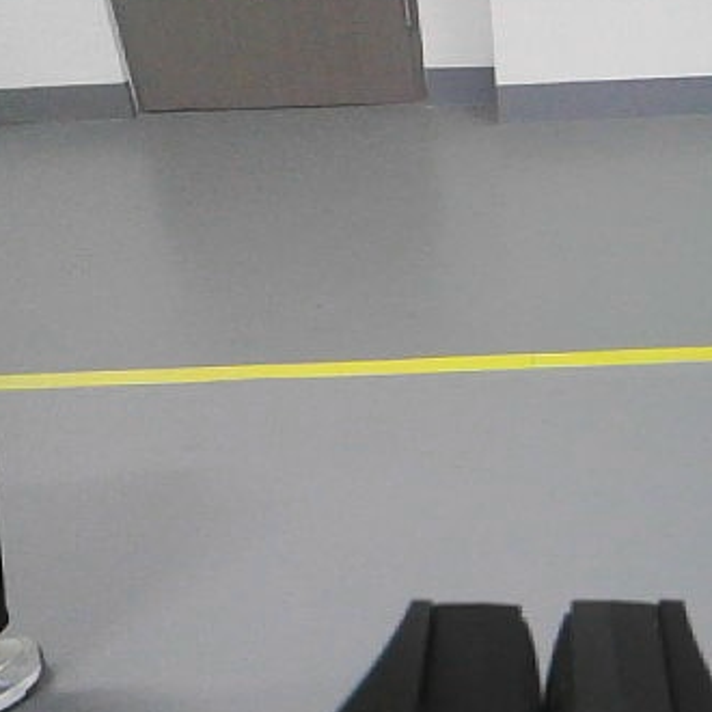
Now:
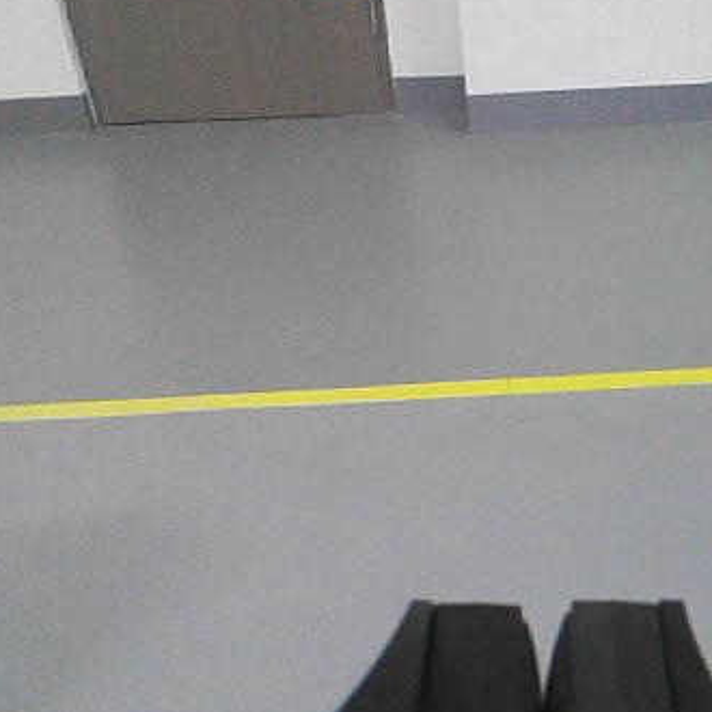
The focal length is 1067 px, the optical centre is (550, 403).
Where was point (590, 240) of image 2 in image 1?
[614, 225]
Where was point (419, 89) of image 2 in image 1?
[450, 79]
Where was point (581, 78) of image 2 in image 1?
[609, 70]
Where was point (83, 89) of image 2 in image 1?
[126, 78]
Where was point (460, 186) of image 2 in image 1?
[489, 173]
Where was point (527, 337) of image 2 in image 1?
[552, 316]
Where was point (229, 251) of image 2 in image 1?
[267, 233]
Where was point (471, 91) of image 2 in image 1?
[501, 82]
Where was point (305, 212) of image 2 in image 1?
[339, 197]
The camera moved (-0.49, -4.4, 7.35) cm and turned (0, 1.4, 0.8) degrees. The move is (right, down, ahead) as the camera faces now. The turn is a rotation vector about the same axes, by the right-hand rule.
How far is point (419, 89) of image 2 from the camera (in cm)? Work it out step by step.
Match in image 1: (450, 79)
Lens distortion: small
Corrected for the turn = (450, 79) rotated by (0, -1.4, -0.8) degrees = (419, 80)
Parallax in y = 80 − 89 = -9 px, too small to triangulate
Estimated depth ≈ 322.6 cm
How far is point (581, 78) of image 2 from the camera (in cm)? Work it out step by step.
Match in image 1: (609, 70)
Lens distortion: small
Corrected for the turn = (609, 70) rotated by (0, -1.4, -0.8) degrees = (578, 70)
Parallax in y = 70 − 78 = -8 px, too small to triangulate
Estimated depth ≈ 298.9 cm
